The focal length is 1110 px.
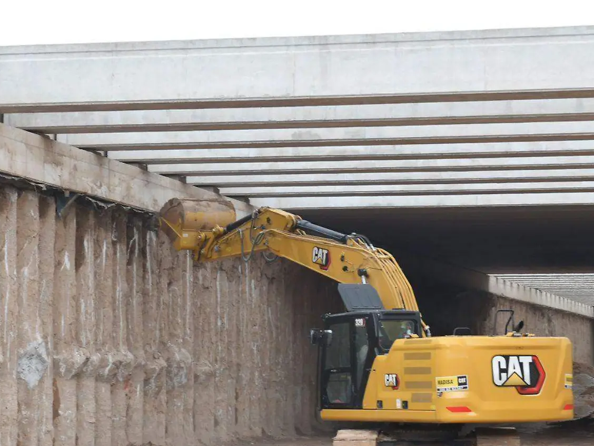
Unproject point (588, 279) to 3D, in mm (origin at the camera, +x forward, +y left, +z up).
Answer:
(42743, -11113, -2138)

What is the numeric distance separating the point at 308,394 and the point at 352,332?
10871mm

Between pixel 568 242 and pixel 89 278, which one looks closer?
pixel 89 278

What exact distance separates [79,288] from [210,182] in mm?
4555

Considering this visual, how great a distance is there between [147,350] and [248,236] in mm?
2746

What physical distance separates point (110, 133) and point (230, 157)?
2.15 meters

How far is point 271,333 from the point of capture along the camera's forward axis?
23576 mm

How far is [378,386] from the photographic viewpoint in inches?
572

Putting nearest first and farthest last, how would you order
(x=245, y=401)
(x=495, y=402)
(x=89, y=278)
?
(x=495, y=402) → (x=89, y=278) → (x=245, y=401)

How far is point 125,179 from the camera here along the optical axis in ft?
58.3

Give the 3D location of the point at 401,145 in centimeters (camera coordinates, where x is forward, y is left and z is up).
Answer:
(1746, -162, 121)

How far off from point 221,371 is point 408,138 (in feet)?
21.7

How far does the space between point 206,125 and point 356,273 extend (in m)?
2.96

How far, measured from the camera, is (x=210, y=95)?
568 inches

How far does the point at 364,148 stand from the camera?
58.6 feet

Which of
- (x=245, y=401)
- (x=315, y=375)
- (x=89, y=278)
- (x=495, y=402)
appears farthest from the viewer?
(x=315, y=375)

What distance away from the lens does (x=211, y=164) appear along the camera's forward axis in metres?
18.7

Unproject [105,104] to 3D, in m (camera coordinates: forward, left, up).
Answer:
(14.57, 2.52, 1.55)

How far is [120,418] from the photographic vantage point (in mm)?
17178

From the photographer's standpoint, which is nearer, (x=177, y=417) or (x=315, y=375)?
(x=177, y=417)

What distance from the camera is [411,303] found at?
50.0ft

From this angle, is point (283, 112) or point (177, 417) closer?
point (283, 112)

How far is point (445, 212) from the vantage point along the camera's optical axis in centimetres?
2376
